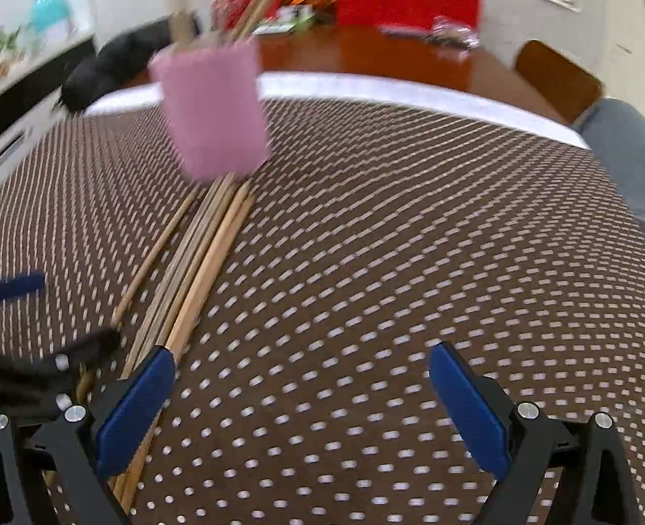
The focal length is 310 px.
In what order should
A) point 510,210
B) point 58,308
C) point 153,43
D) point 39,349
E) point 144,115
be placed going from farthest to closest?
point 153,43
point 144,115
point 510,210
point 58,308
point 39,349

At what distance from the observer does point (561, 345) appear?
0.148m

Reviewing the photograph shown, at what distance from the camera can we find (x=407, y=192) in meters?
0.229

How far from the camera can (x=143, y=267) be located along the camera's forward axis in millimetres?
186

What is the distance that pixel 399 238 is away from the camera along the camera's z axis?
202mm

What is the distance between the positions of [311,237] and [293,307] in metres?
0.052

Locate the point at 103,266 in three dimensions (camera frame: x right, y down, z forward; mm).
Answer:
(-160, 3, 190)

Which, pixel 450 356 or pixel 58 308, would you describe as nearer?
pixel 450 356

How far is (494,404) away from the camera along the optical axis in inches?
2.80

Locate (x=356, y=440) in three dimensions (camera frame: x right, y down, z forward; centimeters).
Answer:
(1.7, 8.2, 12.8)

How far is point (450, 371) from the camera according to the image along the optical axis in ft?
0.307

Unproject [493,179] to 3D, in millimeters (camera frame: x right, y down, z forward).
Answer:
(153, -73, 244)

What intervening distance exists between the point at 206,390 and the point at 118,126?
1.267 ft

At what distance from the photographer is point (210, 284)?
0.589 ft

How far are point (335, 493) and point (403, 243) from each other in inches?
5.93

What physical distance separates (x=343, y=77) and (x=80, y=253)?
37.6 centimetres

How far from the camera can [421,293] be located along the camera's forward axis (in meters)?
0.176

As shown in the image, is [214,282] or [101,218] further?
[101,218]

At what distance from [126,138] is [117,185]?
105 mm

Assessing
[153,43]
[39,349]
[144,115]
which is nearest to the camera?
[39,349]

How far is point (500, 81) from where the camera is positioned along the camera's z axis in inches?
17.46

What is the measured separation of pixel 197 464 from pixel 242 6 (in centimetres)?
101.9

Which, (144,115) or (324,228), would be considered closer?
(324,228)
